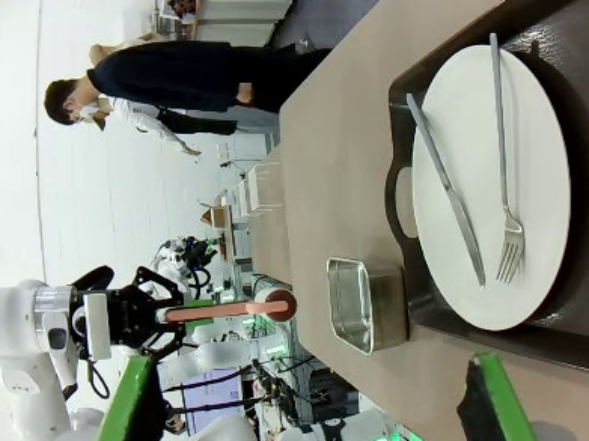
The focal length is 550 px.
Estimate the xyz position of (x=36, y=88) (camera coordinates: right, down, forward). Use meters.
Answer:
(-1.989, -1.014, 3.809)

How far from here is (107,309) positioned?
0.62 m

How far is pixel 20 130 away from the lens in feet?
12.39

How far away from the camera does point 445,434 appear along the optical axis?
0.61 metres

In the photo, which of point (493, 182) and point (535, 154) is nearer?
point (535, 154)

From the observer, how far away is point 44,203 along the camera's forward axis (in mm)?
3833

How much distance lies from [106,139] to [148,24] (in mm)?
972

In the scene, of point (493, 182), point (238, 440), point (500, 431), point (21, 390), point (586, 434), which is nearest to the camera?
point (500, 431)

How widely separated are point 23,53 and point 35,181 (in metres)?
1.02

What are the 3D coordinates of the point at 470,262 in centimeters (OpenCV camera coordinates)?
(17.2, 4.1, 51.6)

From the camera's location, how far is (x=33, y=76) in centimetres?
380.4

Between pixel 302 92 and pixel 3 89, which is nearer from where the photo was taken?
pixel 302 92

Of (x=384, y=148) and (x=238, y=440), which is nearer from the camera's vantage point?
(x=384, y=148)

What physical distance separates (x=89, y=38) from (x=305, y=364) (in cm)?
312.0

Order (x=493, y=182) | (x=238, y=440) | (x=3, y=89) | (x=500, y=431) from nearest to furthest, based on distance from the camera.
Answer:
1. (x=500, y=431)
2. (x=493, y=182)
3. (x=238, y=440)
4. (x=3, y=89)

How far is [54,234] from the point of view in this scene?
12.643 feet

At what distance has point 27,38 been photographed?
12.426 ft

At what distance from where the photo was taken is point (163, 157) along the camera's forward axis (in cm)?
407.9

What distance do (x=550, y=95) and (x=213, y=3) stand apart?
387.9 centimetres

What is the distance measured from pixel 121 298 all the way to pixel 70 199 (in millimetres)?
3548

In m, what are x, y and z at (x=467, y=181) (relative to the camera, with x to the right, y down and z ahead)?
(0.168, -0.038, 0.513)

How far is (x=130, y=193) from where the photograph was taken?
400.8 centimetres

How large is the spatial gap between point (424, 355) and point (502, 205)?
0.28 metres
